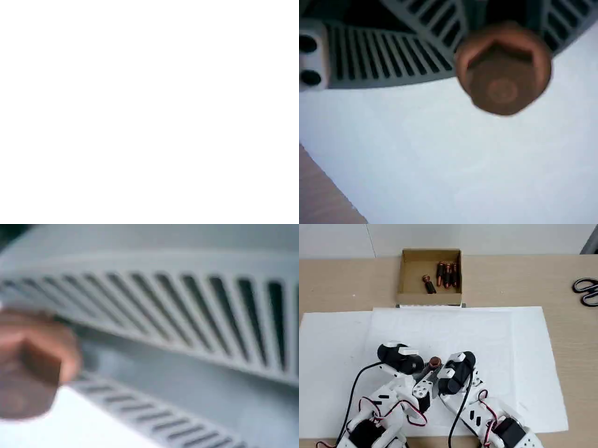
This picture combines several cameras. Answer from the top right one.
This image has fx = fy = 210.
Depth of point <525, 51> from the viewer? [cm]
7.3 cm
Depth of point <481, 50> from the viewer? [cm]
7.5 cm
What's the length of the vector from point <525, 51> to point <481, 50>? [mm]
15 mm
